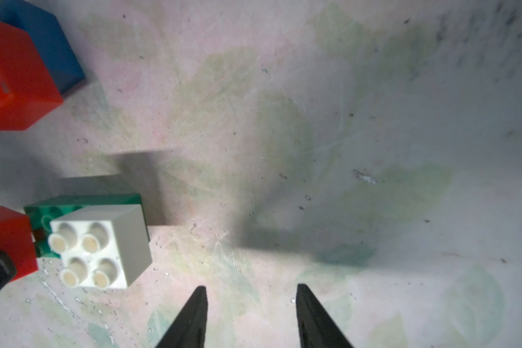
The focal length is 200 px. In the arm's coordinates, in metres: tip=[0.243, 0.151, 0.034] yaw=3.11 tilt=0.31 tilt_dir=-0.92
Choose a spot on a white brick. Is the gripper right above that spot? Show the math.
White brick: pixel (100, 245)
Spot straight below the gripper: (254, 261)
Error right in the image ≈ -0.058 m
Error up in the image ≈ 0.027 m
Image right, in the arm's axes = (cos(yaw), sin(yaw)) = (cos(3.11), sin(3.11)) = (-1.000, 0.032)
Image up, in the arm's axes = (-sin(yaw), cos(yaw)) = (-0.032, -1.000)
Move = error right × image right + error up × image up = -0.058 × (-1.000, 0.032) + 0.027 × (-0.032, -1.000) = (0.057, -0.029) m
Target = tip + move = (0.243, 0.151) + (0.057, -0.029) = (0.300, 0.122) m
Length of the move = √(0.057² + (-0.029)²) = 0.064 m
Lined up (within 0.02 m)? 0.064 ≥ 0.02, so no
